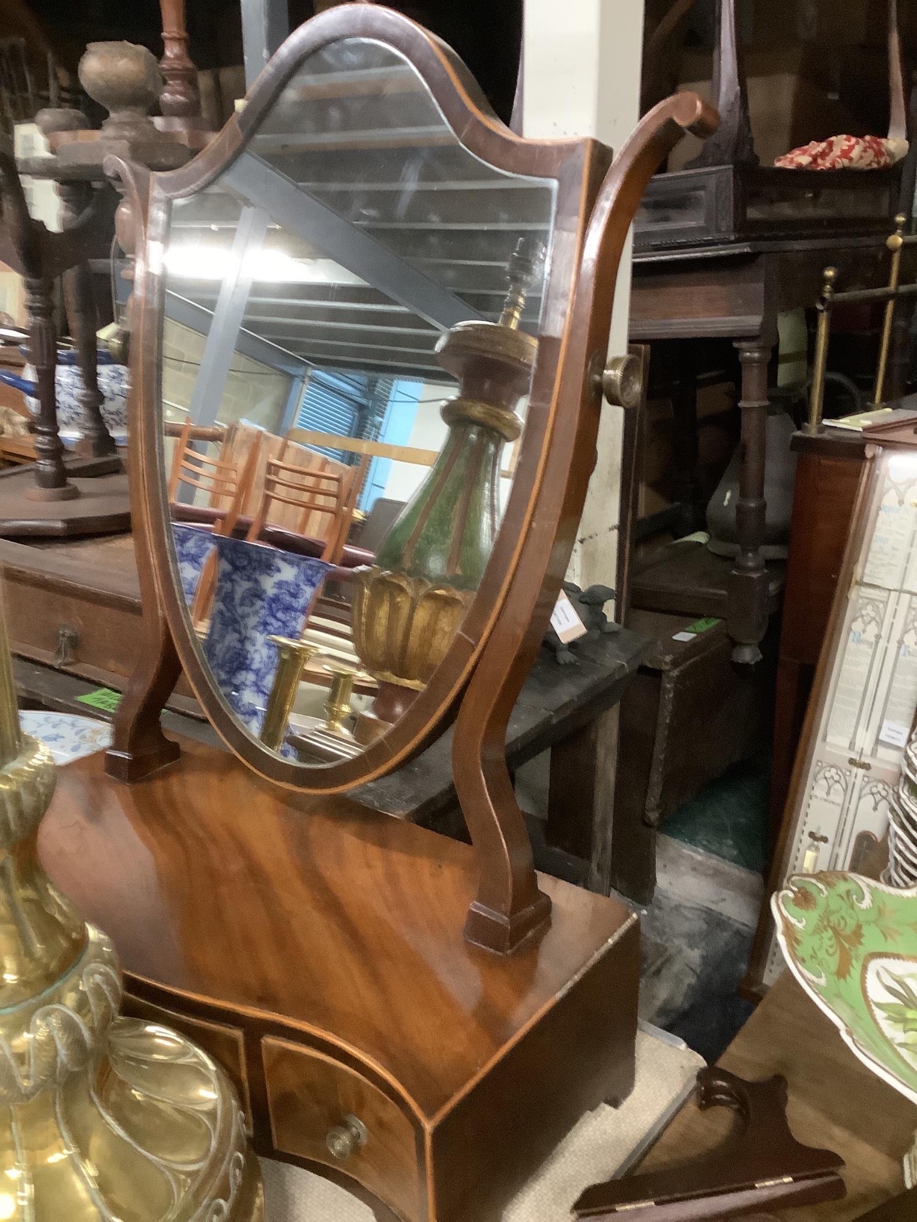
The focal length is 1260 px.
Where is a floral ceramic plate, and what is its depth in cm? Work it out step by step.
Location: (67, 733)
Endpoints: (19, 722), (110, 743)
Apparent size = sqrt((110 - 19)^2 + (743 - 722)^2) = 93 px
Actual size: about 14.0 cm
Depth = focal length * actual size / apparent size = 1260 * 14.0 / 93 = 189.7 cm
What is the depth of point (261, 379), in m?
1.40
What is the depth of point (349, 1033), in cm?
116.0
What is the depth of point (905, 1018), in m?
1.40
